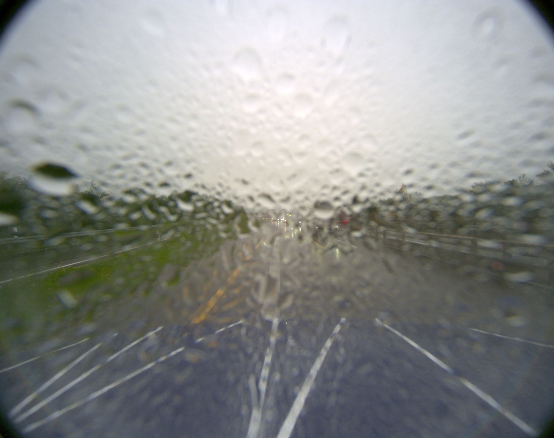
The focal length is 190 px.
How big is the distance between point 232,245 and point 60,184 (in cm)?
1765

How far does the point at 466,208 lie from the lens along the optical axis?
39.0 meters

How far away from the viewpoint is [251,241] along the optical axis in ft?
44.8

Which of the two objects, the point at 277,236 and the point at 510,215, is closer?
the point at 277,236

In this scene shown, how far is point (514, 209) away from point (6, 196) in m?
60.0

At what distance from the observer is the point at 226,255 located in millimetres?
9045

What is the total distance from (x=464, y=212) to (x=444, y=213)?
14.4 ft

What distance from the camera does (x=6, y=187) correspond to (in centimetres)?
1384

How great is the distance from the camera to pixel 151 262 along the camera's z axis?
7.34 m

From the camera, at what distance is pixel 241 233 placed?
1951cm

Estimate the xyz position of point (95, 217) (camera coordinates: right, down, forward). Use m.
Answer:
(-20.59, -0.46, 21.93)

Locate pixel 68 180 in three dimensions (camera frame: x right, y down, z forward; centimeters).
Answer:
(-1965, -381, 1823)

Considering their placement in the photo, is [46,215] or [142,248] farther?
[46,215]

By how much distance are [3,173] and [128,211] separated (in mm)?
16015

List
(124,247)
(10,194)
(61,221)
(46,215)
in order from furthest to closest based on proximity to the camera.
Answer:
(61,221), (46,215), (10,194), (124,247)

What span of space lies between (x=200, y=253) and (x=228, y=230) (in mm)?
19318

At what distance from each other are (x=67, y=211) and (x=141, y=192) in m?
19.1

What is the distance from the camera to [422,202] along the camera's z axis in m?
51.8

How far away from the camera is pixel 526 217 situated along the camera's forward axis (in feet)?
97.1

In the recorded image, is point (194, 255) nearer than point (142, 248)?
Yes

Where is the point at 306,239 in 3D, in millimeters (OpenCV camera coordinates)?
(2109, 1314, 14248)

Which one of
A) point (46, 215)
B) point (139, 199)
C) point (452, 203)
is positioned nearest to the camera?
point (46, 215)

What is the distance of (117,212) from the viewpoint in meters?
27.1
